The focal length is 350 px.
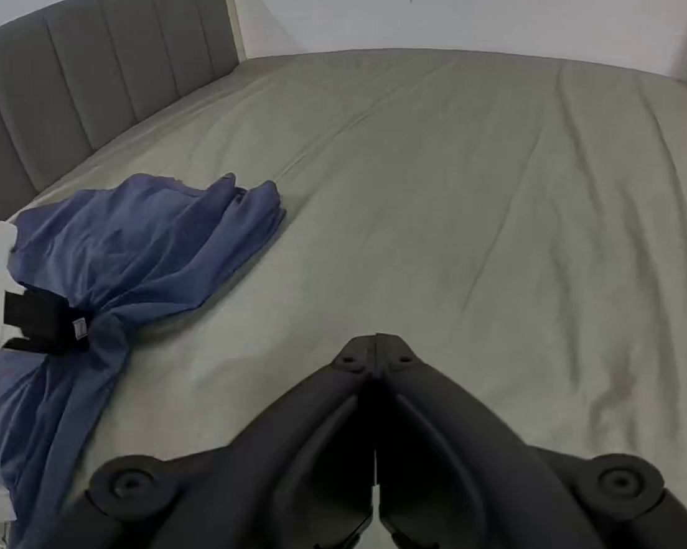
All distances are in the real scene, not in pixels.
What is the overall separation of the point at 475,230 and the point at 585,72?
0.68 metres

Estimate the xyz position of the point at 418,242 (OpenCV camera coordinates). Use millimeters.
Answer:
(71, -29, 329)

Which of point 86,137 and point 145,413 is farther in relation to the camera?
point 86,137

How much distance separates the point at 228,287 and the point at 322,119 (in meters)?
0.36

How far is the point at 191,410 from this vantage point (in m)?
0.25

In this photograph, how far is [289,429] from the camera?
73 mm

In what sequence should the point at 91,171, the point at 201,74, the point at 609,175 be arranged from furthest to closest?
1. the point at 201,74
2. the point at 91,171
3. the point at 609,175

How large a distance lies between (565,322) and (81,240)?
537 millimetres

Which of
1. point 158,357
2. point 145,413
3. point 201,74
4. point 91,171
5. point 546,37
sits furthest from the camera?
point 201,74

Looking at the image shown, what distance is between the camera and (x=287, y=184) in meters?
0.43

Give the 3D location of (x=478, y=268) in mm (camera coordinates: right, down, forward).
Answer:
(118, -2, 296)

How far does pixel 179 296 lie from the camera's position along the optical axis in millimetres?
308

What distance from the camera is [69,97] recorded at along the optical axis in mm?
546

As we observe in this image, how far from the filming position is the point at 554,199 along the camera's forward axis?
0.34 metres

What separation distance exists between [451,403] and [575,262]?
0.28m

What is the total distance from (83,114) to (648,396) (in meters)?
0.99

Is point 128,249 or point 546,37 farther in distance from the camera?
point 546,37

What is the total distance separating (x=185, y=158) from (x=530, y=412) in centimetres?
57.2

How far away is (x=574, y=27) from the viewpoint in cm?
62.5

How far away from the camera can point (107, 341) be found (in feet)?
0.90

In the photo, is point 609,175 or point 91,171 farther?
point 91,171

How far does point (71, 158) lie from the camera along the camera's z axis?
604 mm

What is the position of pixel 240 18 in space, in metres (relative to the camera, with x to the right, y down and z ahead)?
(-0.376, -0.842, 0.946)
